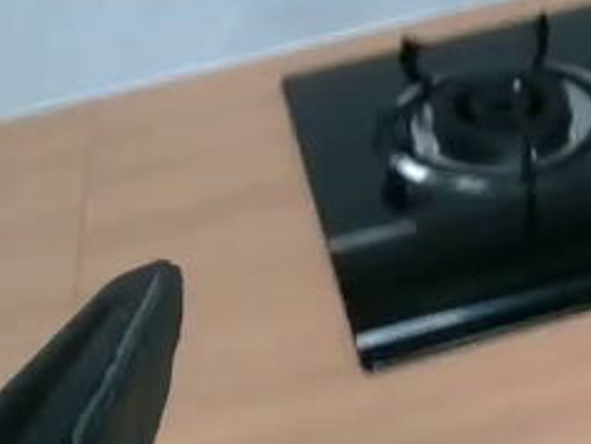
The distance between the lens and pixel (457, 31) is 91cm.
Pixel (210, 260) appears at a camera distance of 65cm.
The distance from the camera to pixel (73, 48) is 93cm.
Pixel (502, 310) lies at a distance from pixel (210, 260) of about 23cm.
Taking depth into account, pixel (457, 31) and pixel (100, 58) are 39cm apart.
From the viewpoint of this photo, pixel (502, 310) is 54cm away.
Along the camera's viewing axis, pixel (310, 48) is 90cm out.
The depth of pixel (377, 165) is 69cm.
